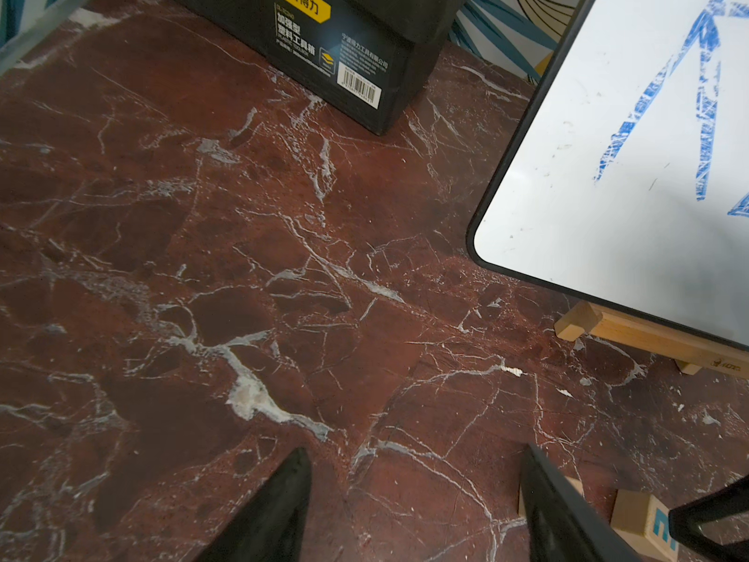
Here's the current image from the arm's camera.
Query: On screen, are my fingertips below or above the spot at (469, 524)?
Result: Above
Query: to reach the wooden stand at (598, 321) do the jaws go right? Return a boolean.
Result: True
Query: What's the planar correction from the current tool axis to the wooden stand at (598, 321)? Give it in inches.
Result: 5.6 in to the right, 1.9 in down
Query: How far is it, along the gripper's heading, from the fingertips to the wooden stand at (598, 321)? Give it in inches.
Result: 5.6 in
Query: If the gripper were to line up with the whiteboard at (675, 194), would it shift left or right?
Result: Right
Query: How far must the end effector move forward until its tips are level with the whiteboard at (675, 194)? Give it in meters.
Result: 0.145 m
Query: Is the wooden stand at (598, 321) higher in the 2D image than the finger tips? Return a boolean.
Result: True
